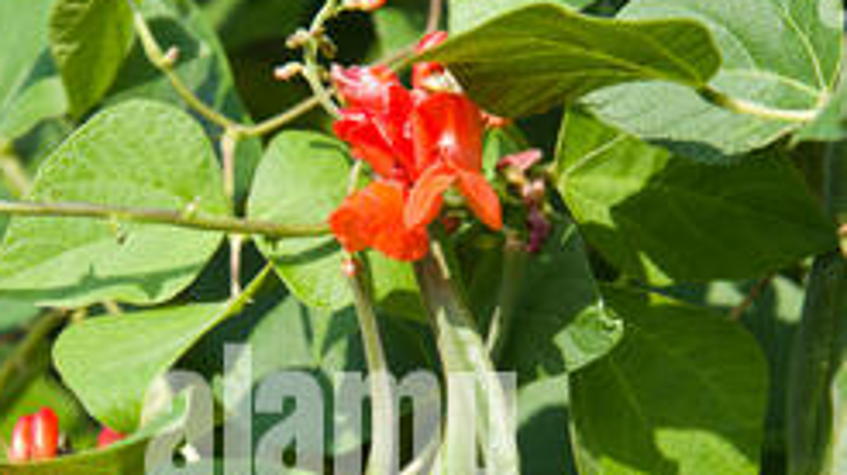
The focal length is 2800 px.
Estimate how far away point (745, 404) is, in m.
0.84
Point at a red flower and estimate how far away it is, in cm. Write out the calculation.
Pixel: (408, 156)
Endpoints: (408, 259), (425, 39)
Apparent span = sqrt((425 - 408)^2 + (259 - 39)^2) = 221 px
True span: about 6.2 cm
Depth = focal length * true span / apparent span = 2800 * 6.2 / 221 = 78.6 cm
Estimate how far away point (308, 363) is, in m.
0.89
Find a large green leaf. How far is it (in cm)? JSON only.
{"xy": [676, 435], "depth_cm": 84.4}
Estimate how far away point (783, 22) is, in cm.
81.4
